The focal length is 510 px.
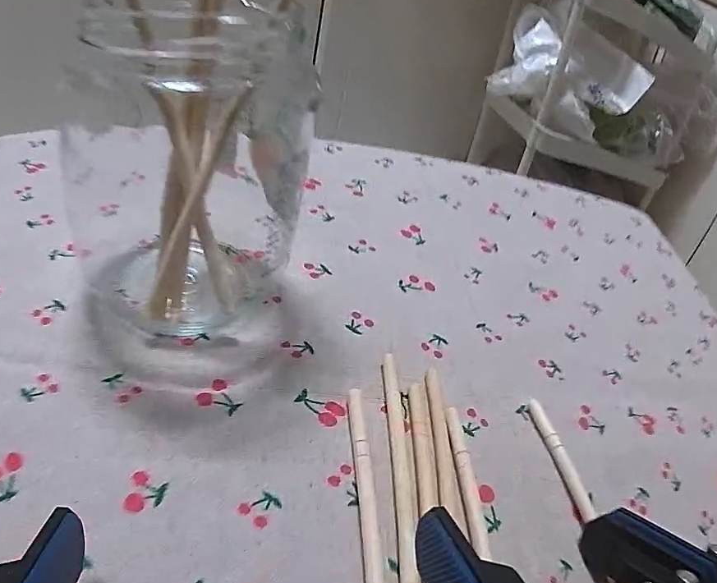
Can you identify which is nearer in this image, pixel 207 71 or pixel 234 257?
pixel 207 71

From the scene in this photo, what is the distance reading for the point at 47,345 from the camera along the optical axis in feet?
0.525

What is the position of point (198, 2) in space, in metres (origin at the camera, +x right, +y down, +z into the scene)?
(-0.046, -0.098, 0.142)

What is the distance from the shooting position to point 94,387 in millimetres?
153

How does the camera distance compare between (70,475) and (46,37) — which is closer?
(70,475)

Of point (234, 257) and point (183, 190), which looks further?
point (234, 257)

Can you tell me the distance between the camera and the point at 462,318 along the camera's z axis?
9.10 inches

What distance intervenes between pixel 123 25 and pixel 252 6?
4.0 cm

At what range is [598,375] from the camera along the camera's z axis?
0.228 m

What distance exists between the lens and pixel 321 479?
152 millimetres

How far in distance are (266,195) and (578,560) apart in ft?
0.545

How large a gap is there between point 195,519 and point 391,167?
0.249m

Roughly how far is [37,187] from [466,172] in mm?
270

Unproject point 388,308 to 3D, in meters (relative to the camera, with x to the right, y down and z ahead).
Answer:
(0.013, 0.007, 0.223)

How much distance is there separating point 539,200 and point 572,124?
55.9 centimetres

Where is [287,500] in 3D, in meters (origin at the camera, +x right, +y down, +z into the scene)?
(-0.021, 0.063, 0.144)

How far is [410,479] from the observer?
0.160 meters

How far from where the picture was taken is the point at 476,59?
36.30 inches

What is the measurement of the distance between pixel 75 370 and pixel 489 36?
978 millimetres

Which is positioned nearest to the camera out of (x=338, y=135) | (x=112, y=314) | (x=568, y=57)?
(x=112, y=314)

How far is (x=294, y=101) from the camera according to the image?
0.145 m

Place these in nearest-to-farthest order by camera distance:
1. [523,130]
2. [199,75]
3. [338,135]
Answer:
1. [199,75]
2. [523,130]
3. [338,135]

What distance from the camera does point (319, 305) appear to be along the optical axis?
213mm
